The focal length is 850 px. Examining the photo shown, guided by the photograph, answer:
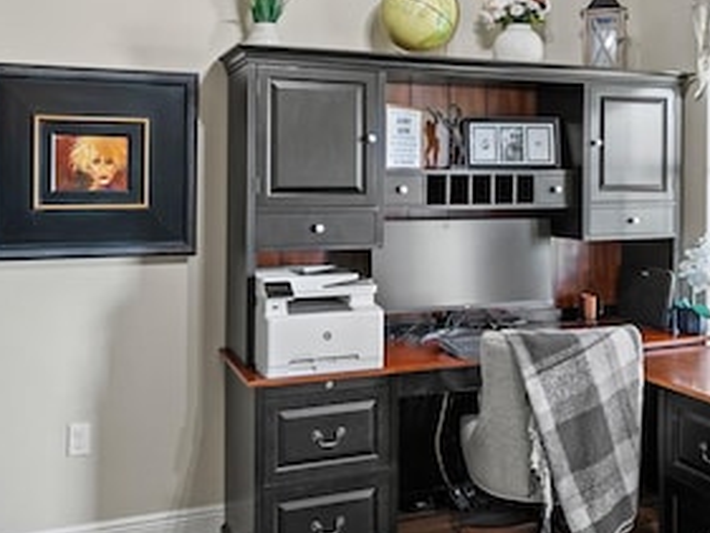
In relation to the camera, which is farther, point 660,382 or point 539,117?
point 539,117

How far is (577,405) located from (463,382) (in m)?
0.47

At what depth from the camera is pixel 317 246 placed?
3027 mm

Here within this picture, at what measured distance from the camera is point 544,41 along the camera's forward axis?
3685 mm

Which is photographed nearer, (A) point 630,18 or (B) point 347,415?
(B) point 347,415

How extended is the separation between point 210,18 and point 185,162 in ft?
1.86

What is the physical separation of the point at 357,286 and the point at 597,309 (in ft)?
4.06

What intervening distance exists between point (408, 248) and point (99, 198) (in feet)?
3.96

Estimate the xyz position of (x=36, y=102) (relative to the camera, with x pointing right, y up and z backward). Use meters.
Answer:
(-1.12, 0.59, -3.02)

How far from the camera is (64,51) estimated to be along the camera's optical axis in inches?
120

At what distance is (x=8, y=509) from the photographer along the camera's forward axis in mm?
3169

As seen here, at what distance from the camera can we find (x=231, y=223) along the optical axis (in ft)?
10.6

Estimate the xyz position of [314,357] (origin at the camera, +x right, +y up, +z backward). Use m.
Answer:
(-0.13, -0.30, -2.90)

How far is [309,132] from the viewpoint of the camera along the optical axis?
2.95 meters

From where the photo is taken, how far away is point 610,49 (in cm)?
352

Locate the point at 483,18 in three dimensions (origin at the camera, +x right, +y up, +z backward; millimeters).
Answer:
(562, 1077, -3565)

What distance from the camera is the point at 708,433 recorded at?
2.72 m

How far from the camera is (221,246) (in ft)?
10.9

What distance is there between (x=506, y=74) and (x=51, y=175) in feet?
5.67

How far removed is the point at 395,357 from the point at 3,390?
4.55 ft
